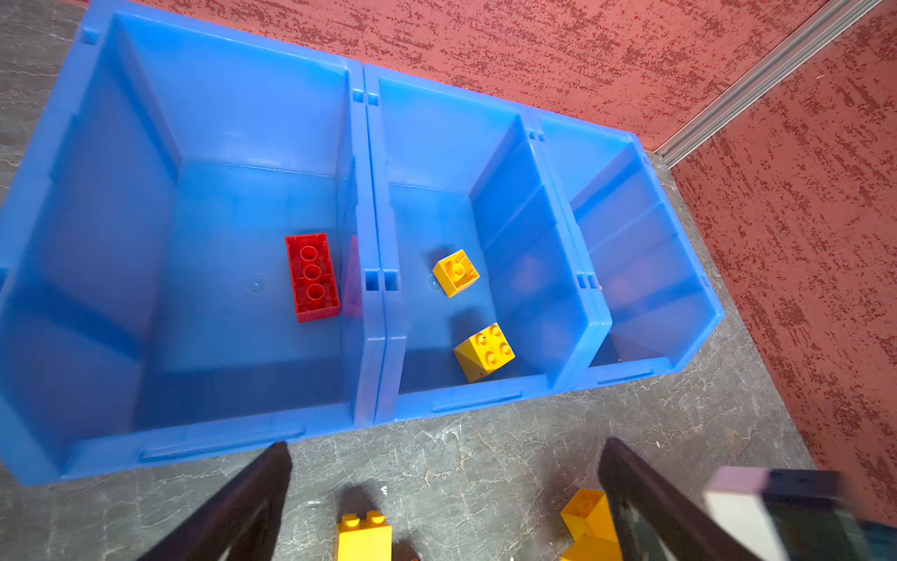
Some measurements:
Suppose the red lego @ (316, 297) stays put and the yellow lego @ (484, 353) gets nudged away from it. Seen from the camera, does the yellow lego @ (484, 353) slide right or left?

Right

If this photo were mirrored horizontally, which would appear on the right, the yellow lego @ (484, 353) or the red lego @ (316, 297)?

The red lego

